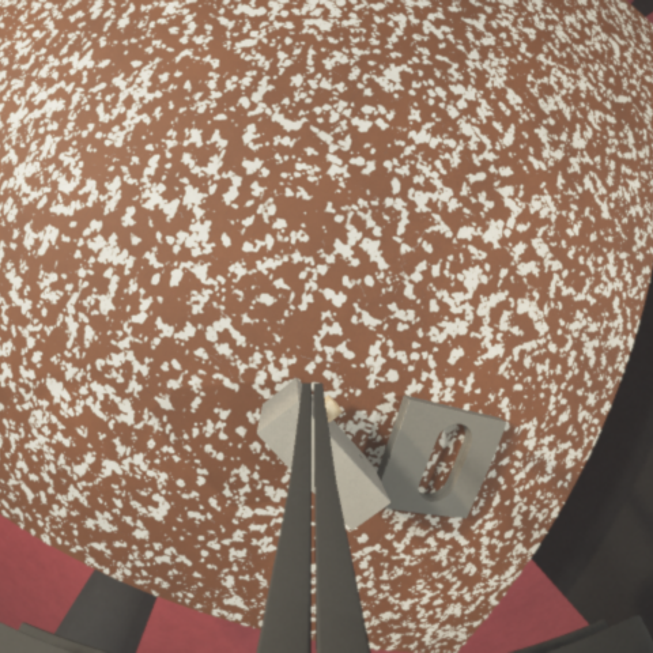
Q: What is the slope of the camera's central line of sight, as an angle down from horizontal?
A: 82 degrees
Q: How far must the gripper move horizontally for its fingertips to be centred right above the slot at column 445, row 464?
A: 114 mm
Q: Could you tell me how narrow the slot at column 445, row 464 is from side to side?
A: 26 mm
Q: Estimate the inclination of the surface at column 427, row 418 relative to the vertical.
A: 90 degrees
